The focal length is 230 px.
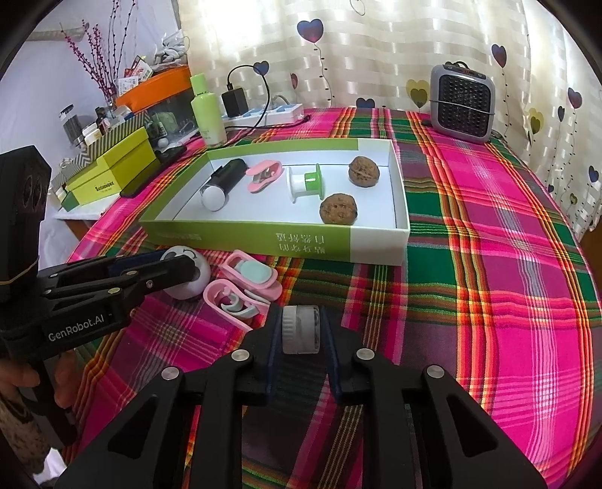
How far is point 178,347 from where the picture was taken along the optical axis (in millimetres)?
139

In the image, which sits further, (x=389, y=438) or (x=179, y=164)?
(x=179, y=164)

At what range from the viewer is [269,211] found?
219mm

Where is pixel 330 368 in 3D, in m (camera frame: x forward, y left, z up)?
(0.077, -0.011, -0.043)

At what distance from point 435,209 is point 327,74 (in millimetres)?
459

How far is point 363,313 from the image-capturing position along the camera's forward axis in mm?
136

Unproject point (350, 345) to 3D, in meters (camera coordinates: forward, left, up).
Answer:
(0.084, -0.020, -0.036)

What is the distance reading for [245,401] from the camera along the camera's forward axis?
0.214 feet

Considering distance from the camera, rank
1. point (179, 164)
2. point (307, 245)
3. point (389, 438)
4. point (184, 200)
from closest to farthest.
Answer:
point (389, 438) < point (307, 245) < point (184, 200) < point (179, 164)

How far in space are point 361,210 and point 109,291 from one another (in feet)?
0.642

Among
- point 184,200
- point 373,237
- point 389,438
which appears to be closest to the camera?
point 389,438

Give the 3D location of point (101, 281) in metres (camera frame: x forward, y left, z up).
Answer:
(0.093, 0.110, -0.016)

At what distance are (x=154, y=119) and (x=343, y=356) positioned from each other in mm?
726

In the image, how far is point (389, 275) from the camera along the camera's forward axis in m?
0.151

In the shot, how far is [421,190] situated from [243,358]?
8.75 inches

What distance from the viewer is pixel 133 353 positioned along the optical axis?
0.136 metres

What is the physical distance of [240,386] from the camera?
6.6 cm

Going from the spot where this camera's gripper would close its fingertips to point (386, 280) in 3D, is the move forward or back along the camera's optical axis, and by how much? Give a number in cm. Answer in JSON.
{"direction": "forward", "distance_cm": 1.9}

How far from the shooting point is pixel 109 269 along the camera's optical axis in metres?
0.132

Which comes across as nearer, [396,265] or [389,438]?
[389,438]

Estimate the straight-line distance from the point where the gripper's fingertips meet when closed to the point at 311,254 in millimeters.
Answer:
52

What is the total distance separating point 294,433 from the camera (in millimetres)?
95

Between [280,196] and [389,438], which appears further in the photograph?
[280,196]

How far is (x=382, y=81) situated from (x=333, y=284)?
524 mm

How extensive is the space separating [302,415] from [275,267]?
0.345 feet

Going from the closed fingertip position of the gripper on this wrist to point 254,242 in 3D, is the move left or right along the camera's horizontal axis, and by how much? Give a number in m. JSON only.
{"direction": "left", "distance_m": 0.035}

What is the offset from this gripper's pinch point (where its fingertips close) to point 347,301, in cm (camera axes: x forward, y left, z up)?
(1.5, -2.9, 0.5)
